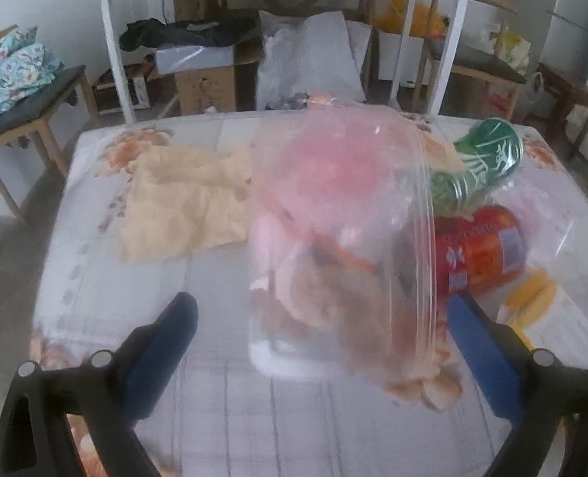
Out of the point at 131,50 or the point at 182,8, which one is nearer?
the point at 131,50

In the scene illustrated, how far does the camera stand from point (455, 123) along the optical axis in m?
0.388

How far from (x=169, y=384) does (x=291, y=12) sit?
5.532ft

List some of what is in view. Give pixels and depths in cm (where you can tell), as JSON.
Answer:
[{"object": "red can", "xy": [482, 252], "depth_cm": 16.4}, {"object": "crumpled beige cloth", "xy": [185, 207], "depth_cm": 24.2}, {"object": "chair", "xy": [33, 109]}]

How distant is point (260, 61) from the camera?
1056 millimetres

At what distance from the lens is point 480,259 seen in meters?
0.163

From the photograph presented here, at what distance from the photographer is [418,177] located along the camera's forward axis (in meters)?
0.166

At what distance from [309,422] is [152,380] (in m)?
0.117

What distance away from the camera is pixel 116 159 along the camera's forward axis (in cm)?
31.0

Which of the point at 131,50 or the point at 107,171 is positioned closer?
the point at 107,171

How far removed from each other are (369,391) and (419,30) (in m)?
1.733

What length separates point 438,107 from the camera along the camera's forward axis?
2.932ft

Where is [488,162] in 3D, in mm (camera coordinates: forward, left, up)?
(240, -181, 69)

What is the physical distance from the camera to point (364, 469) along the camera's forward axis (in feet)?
0.452

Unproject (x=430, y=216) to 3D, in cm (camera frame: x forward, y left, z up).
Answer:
(16.4, -7.8, 1.2)

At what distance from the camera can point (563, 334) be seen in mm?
179

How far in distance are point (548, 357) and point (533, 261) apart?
230mm

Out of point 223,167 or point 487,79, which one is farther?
point 487,79
